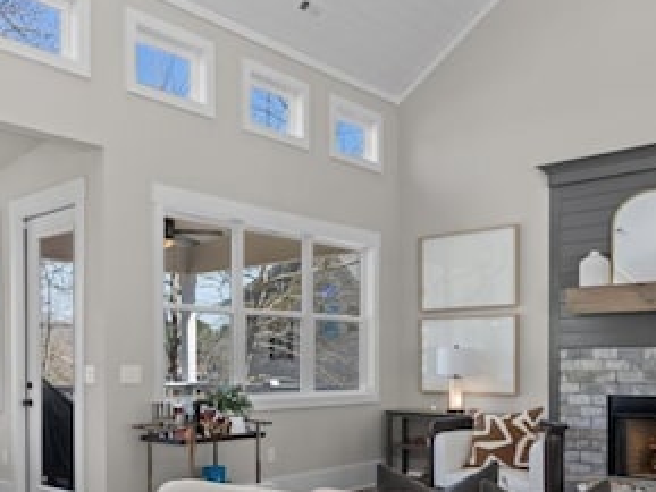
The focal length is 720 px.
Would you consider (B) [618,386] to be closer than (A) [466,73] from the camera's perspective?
Yes

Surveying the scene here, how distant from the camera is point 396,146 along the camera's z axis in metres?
7.58

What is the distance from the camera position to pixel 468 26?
7.21 metres

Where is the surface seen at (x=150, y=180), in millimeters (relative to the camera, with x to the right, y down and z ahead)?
(-1270, -461, 5104)

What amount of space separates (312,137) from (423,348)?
7.48 ft

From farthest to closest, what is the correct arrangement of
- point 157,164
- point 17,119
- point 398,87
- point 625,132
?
1. point 398,87
2. point 625,132
3. point 157,164
4. point 17,119

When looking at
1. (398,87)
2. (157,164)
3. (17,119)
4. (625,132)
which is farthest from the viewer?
(398,87)

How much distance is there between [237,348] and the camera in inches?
227

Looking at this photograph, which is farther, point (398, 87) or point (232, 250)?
point (398, 87)

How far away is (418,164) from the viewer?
7.45 metres

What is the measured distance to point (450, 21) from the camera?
7059 millimetres

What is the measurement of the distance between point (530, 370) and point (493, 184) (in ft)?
5.62

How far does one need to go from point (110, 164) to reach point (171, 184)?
21.3 inches

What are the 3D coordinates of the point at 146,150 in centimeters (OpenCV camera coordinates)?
(-130, -67, 510)

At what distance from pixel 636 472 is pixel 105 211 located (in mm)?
4570

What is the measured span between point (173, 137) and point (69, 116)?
88 centimetres

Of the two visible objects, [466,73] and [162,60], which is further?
[466,73]

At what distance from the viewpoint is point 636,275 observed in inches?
238

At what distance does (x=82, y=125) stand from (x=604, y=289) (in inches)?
162

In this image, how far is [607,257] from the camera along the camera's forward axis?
6208 millimetres

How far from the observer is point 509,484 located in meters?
4.87

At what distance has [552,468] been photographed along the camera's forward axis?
4920 mm

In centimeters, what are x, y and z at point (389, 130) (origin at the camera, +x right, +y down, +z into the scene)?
(57, -112, 752)
